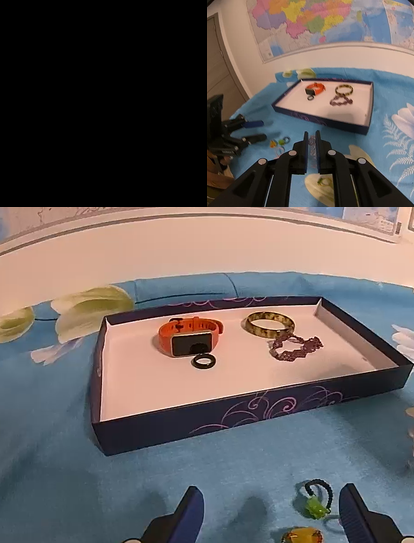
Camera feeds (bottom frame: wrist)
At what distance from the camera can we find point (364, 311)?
42.4cm

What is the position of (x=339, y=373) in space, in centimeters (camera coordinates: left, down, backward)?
(-13.4, -0.4, -26.5)

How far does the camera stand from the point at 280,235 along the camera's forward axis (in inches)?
15.70

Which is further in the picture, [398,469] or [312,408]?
[312,408]

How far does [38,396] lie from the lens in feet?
0.80

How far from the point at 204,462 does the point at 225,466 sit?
0.046 ft

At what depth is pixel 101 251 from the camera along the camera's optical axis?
35.4 cm

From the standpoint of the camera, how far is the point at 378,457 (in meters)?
0.17

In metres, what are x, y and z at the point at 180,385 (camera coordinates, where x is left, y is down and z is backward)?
(0.023, 0.009, -0.249)

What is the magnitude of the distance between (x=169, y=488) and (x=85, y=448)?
0.08m

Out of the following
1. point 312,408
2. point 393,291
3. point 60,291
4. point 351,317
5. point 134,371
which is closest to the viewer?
point 312,408

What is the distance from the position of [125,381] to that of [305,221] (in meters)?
0.36

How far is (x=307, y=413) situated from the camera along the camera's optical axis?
8.53 inches

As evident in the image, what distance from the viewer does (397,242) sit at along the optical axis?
43.2cm

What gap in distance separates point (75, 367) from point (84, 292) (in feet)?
0.47

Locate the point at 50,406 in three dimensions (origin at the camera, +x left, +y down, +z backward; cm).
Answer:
(14.6, 2.3, -23.1)

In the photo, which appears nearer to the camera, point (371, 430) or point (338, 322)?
point (371, 430)

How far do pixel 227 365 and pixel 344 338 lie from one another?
0.17 m

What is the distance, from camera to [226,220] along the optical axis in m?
0.37

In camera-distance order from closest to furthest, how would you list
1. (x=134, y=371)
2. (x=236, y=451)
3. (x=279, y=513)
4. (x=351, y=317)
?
(x=279, y=513) → (x=236, y=451) → (x=134, y=371) → (x=351, y=317)

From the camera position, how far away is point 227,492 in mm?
161

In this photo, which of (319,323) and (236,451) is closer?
(236,451)

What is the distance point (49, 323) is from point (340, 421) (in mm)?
389
